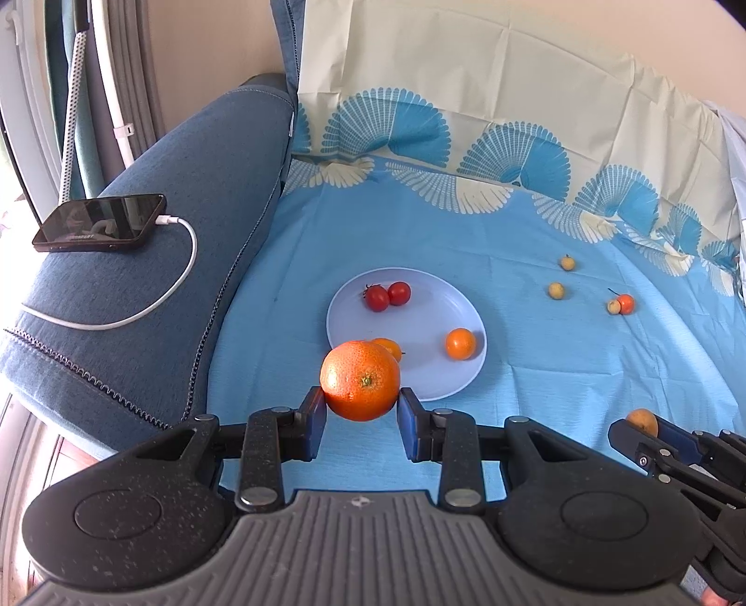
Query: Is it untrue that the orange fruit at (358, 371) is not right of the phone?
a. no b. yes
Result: b
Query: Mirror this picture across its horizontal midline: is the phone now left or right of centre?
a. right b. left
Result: b
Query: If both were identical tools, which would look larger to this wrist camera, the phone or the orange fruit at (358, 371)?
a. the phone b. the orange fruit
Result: b
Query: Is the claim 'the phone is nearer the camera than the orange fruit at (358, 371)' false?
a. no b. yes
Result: b
